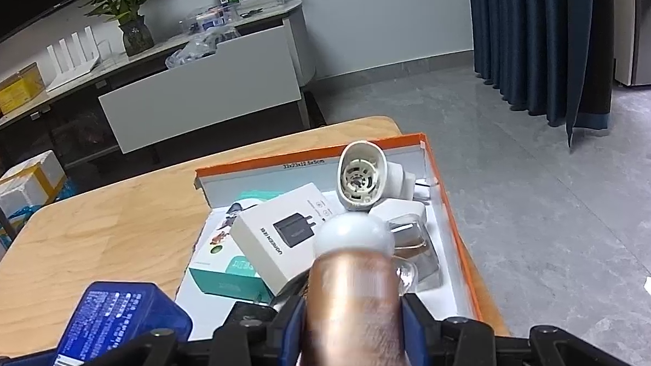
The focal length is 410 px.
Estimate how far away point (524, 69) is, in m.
1.21
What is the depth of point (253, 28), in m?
1.13
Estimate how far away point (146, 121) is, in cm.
112.4
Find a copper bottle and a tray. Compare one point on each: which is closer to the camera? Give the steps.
Copper bottle: pixel (356, 332), depth ≈ 11.5 cm
Tray: pixel (442, 253), depth ≈ 28.0 cm
Comparison: 11.5 < 28.0
Closer: copper bottle
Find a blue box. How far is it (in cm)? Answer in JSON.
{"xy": [123, 326], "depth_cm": 15.0}
